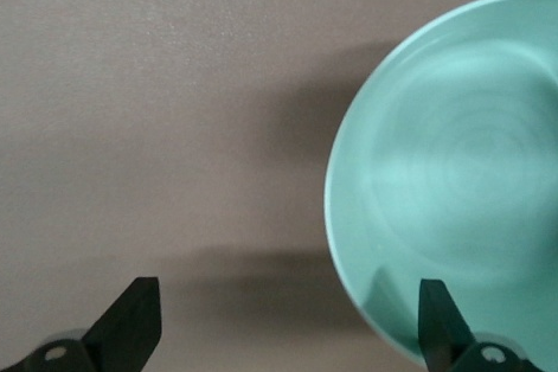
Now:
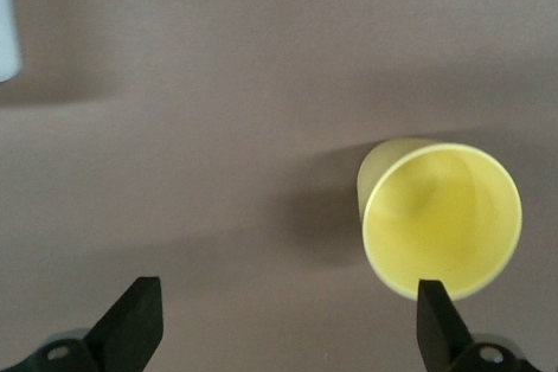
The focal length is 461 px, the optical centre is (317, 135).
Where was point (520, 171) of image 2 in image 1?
out of view
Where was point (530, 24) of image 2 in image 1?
out of view
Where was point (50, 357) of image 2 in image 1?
on the gripper
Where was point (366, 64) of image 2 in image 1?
out of view
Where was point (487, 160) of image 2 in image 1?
out of view
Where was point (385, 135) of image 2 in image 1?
out of view
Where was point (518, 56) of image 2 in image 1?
out of view
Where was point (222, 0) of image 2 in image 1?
out of view
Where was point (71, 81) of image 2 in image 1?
out of view
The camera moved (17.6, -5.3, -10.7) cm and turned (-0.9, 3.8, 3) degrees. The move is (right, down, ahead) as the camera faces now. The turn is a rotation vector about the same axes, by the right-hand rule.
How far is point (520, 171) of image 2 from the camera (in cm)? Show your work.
Same point in image 1: out of view, so can't triangulate
Estimated depth ≈ 29.8 cm
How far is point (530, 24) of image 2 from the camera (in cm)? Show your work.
Same point in image 1: out of view, so can't triangulate
Estimated depth ≈ 28.3 cm
